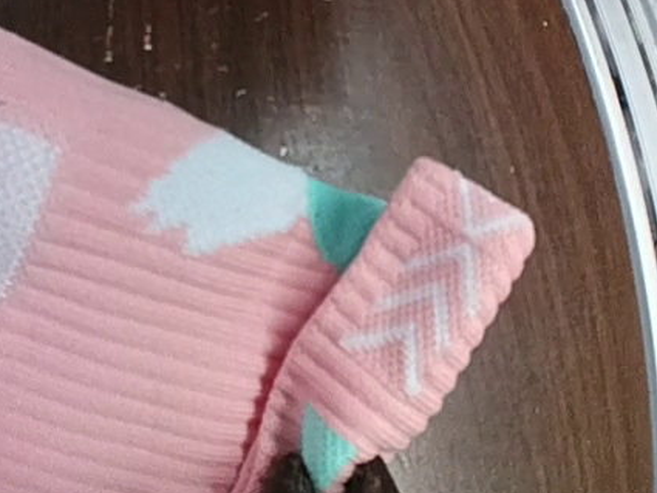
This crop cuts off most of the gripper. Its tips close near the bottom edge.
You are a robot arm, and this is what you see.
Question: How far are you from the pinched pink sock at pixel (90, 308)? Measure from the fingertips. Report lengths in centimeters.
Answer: about 5.6 cm

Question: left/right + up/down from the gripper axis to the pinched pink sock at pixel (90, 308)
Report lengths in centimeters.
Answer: left by 4.2 cm / up by 3.6 cm

